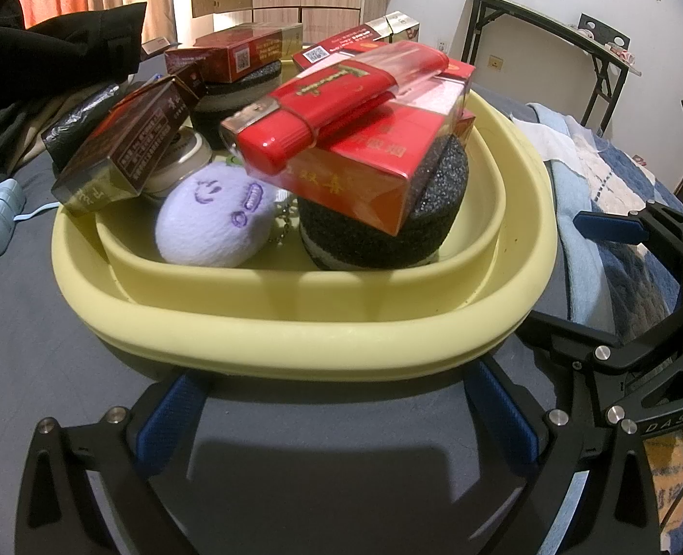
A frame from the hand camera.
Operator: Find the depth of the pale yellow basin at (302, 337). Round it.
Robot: 3 inches
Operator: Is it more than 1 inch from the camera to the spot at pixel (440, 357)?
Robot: yes
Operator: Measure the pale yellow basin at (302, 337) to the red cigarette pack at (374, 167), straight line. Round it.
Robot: 2 inches
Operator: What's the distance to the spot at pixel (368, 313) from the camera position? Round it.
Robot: 4 inches
